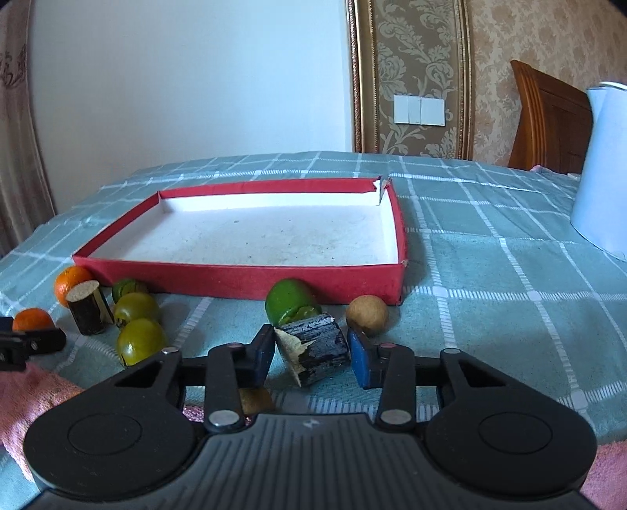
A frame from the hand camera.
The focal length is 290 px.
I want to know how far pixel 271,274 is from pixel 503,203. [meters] 0.369
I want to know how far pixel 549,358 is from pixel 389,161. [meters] 0.501
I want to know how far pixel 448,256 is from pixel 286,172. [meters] 0.346
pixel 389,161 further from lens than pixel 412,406 yes
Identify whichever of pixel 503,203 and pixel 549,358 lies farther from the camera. pixel 503,203
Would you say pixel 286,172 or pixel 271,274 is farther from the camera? pixel 286,172
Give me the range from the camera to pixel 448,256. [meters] 0.256
